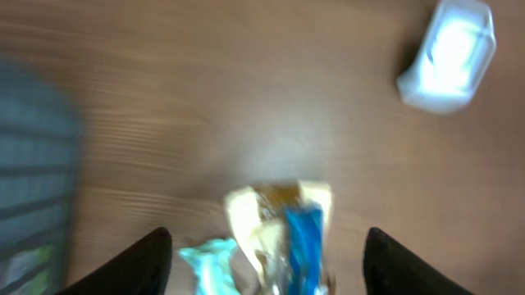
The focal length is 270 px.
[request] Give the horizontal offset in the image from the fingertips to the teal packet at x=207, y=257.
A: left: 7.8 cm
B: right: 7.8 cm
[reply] A
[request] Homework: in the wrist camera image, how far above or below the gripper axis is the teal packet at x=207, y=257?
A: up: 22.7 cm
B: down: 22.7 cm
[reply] B
